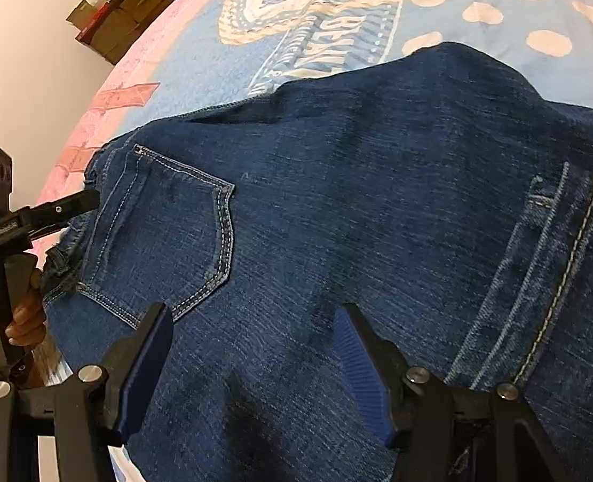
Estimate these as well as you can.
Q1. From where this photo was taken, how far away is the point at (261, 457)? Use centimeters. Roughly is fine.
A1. The point at (261, 457) sits about 11 centimeters away.

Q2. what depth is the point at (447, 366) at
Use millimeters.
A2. It's 88 millimeters away.

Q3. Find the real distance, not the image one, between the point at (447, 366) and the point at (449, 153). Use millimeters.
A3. roughly 70 millimeters

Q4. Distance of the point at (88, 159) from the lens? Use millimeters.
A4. Around 396 millimeters.

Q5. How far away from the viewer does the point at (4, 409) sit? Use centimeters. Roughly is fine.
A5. 4 centimeters or so.

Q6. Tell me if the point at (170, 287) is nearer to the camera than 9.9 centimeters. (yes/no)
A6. No.

